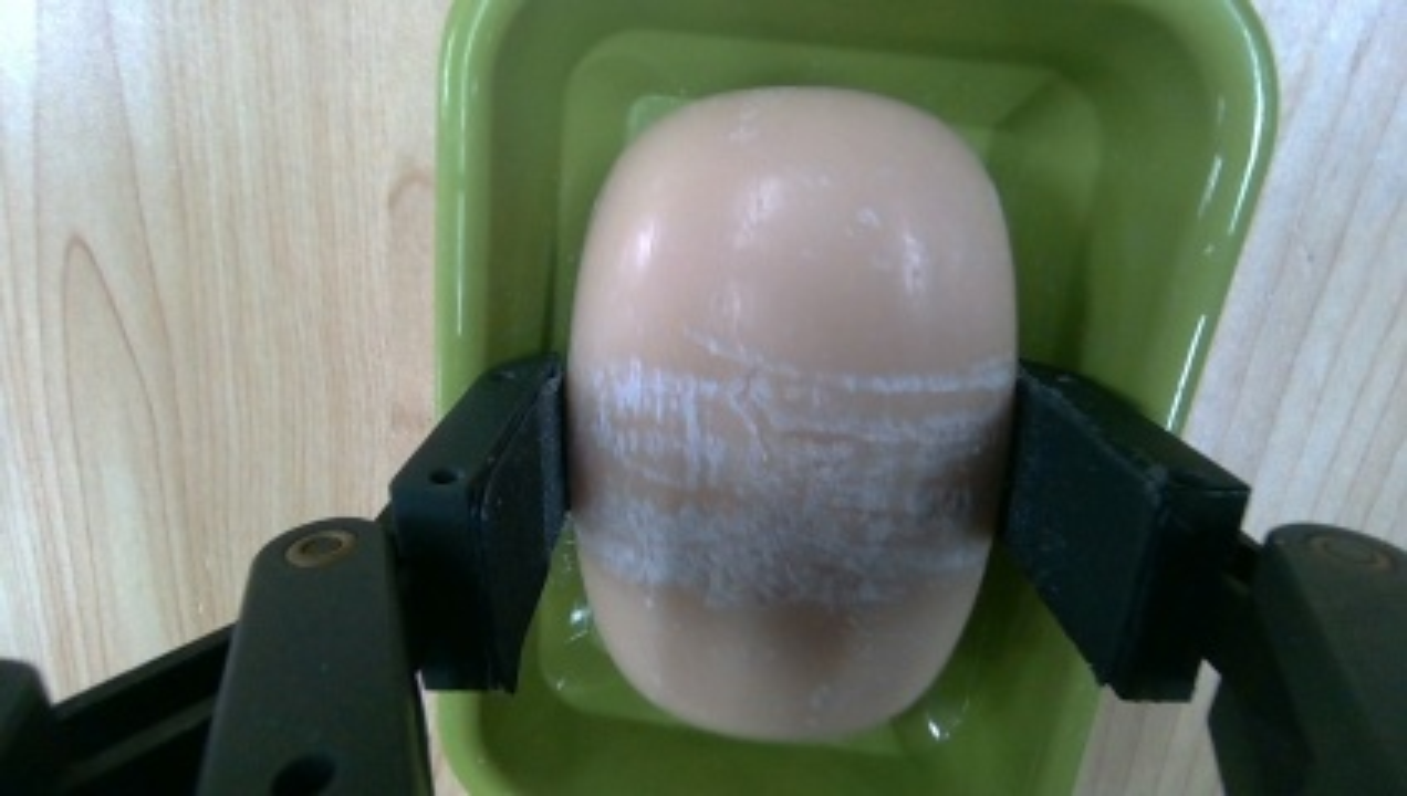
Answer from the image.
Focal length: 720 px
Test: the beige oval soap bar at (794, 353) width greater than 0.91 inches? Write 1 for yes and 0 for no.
1

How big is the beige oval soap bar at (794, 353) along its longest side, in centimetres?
about 7.4 centimetres

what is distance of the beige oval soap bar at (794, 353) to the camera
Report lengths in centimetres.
about 7.1 centimetres

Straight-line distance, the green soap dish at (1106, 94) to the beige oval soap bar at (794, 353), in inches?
about 2.3 inches

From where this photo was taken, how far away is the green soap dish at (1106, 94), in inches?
about 3.6 inches

